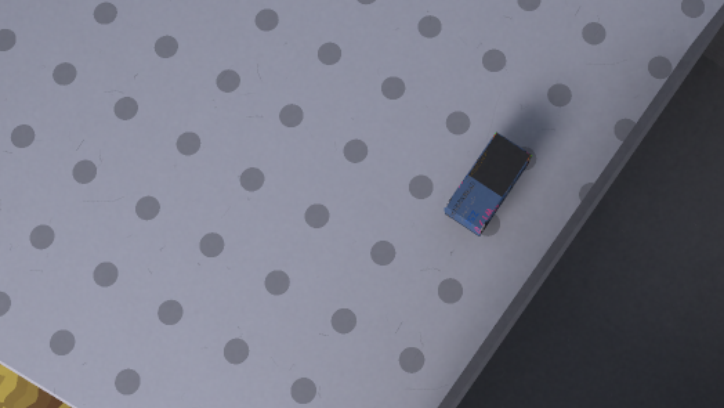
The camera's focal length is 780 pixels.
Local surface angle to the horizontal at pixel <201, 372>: 0°
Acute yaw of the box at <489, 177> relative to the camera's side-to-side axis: 55°
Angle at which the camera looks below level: 78°
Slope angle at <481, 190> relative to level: 0°
